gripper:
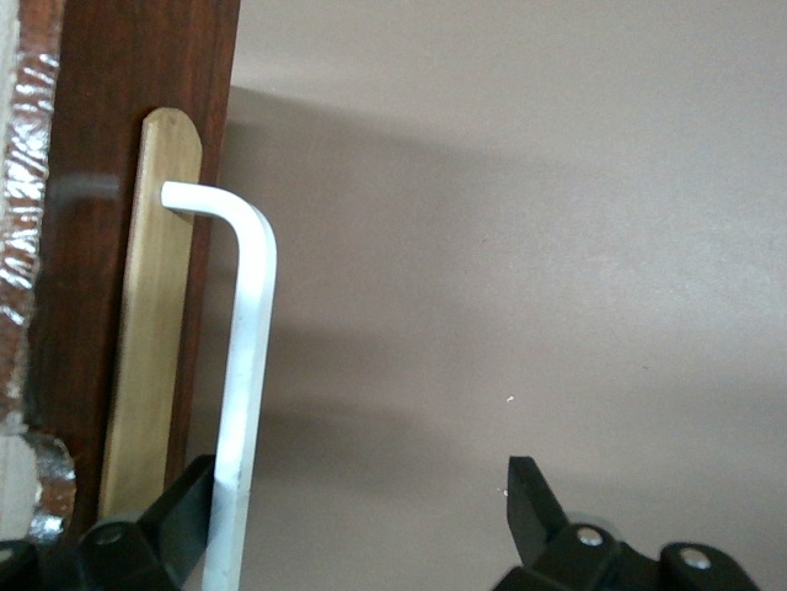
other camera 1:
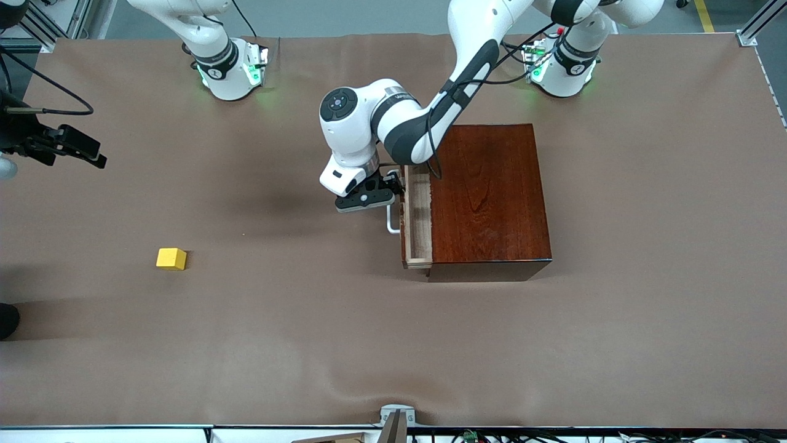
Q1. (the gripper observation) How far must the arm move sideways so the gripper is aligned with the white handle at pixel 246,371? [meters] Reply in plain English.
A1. Approximately 0.031 m to the left.

